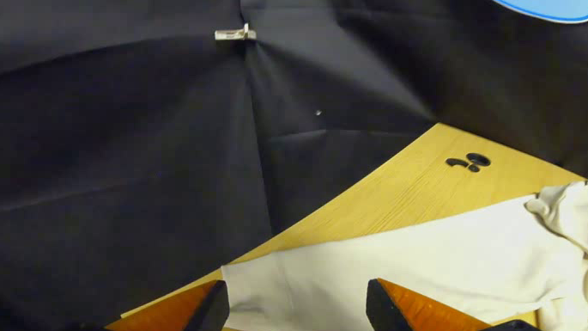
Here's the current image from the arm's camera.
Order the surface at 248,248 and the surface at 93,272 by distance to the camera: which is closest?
the surface at 93,272
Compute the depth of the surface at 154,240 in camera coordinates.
59.4 centimeters
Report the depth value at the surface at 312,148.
69.5 centimeters
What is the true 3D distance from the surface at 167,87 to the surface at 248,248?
55.2 centimeters
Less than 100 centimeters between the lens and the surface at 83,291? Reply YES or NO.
YES
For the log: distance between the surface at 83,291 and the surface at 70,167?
38.1 centimeters
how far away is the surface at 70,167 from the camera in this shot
43.0 centimeters
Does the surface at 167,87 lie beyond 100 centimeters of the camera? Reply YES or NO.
NO
